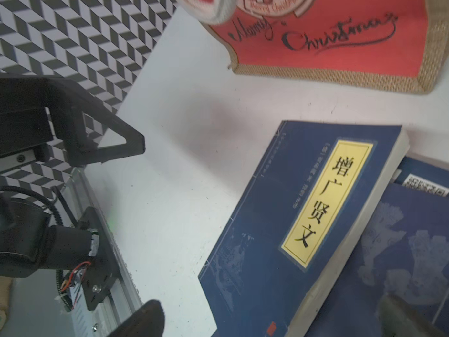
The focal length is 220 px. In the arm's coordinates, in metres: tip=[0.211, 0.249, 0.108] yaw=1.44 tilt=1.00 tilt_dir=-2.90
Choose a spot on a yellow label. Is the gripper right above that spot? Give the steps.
Yellow label: at (337, 179)
Spot straight below the gripper: (296, 306)
Gap right in the image ≈ 0.035 m
Gap up in the image ≈ 0.075 m
Image right, in the arm's axes = (cos(yaw), sin(yaw)) = (cos(1.44), sin(1.44)) = (0.130, 0.991)
Image up, in the arm's axes = (-sin(yaw), cos(yaw)) = (-0.991, 0.130)
Move = gap right × image right + gap up × image up = 0.035 × (0.130, 0.991) + 0.075 × (-0.991, 0.130) = (-0.070, 0.044) m
New position = tip + move = (0.211, 0.249) + (-0.070, 0.044) = (0.141, 0.293) m
Length of the move = √((-0.070)² + 0.044²) = 0.083 m
Lined up (within 0.02 m)? 0.083 ≥ 0.02, so no
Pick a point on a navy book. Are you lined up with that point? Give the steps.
Navy book: at (291, 233)
Spot straight below the gripper: (296, 306)
Gap right in the image ≈ -0.002 m
Gap up in the image ≈ 0.044 m
Image right, in the arm's axes = (cos(yaw), sin(yaw)) = (cos(1.44), sin(1.44)) = (0.130, 0.991)
Image up, in the arm's axes = (-sin(yaw), cos(yaw)) = (-0.991, 0.130)
Move = gap right × image right + gap up × image up = -0.002 × (0.130, 0.991) + 0.044 × (-0.991, 0.130) = (-0.044, 0.004) m
New position = tip + move = (0.211, 0.249) + (-0.044, 0.004) = (0.167, 0.253) m
Length of the move = √((-0.044)² + 0.004²) = 0.044 m
Lined up (within 0.02 m)? 0.044 ≥ 0.02, so no
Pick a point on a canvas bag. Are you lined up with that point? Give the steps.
Canvas bag: at (373, 36)
Spot straight below the gripper: (296, 306)
Gap right in the image ≈ 0.080 m
Gap up in the image ≈ 0.178 m
Image right, in the arm's axes = (cos(yaw), sin(yaw)) = (cos(1.44), sin(1.44)) = (0.130, 0.991)
Image up, in the arm's axes = (-sin(yaw), cos(yaw)) = (-0.991, 0.130)
Move = gap right × image right + gap up × image up = 0.080 × (0.130, 0.991) + 0.178 × (-0.991, 0.130) = (-0.166, 0.102) m
New position = tip + move = (0.211, 0.249) + (-0.166, 0.102) = (0.045, 0.351) m
Length of the move = √((-0.166)² + 0.102²) = 0.195 m
Lined up (within 0.02 m)? 0.195 ≥ 0.02, so no
